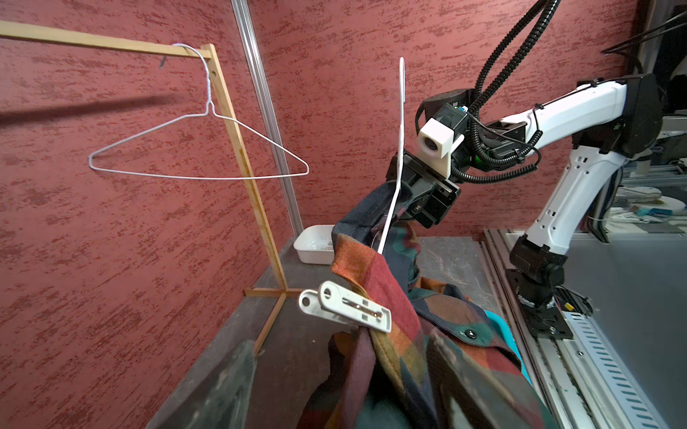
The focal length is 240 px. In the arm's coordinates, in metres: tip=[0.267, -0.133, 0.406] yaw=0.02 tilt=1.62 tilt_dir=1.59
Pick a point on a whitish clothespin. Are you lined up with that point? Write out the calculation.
Whitish clothespin: pixel (335, 304)
Going straight down, the gripper lands at: (354, 403)
Error right in the image ≈ -0.004 m
Error up in the image ≈ 0.023 m
Image right, in the arm's axes = (cos(yaw), sin(yaw)) = (cos(0.02), sin(0.02)) = (1.000, 0.020)
Image up, in the arm's axes = (-sin(yaw), cos(yaw)) = (-0.020, 1.000)
Move = error right * image right + error up * image up = -0.004 * (1.000, 0.020) + 0.023 * (-0.020, 1.000) = (-0.004, 0.023) m
Goal = tip + move = (0.267, -0.133) + (-0.004, 0.023) = (0.263, -0.110) m
Length of the move = sqrt((-0.004)^2 + 0.023^2) = 0.023 m
Lined up (within 0.02 m)? 0.023 >= 0.02, so no
